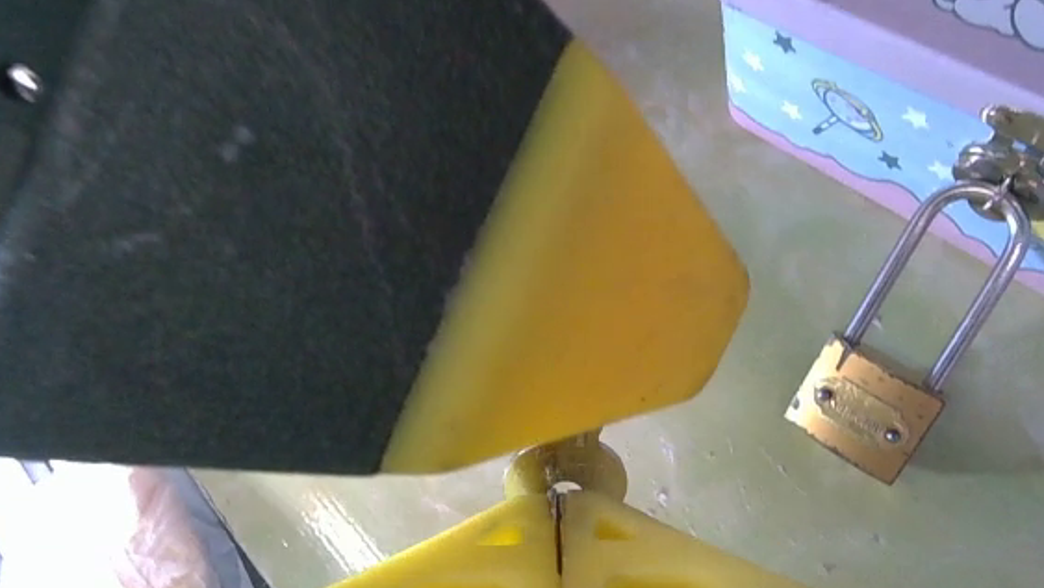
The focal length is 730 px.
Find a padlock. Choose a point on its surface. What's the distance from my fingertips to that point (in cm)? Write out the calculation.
Where the fingertips would meet: pixel (558, 532), depth: about 9.3 cm
Padlock: pixel (859, 405), depth: about 17.4 cm
Ahead = object depth - fingertip depth = 17.4 - 9.3 = 8.1 cm
Right of the fingertips: about 7.5 cm
Down from the fingertips: about 0.1 cm
Straight-line distance = sqrt(ahead^2 + right^2 + down^2) = sqrt(8.1^2 + 7.5^2 + 0.1^2) = 11.0 cm
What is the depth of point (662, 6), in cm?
25.9
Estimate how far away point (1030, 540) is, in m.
0.169
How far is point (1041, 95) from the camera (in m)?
0.135
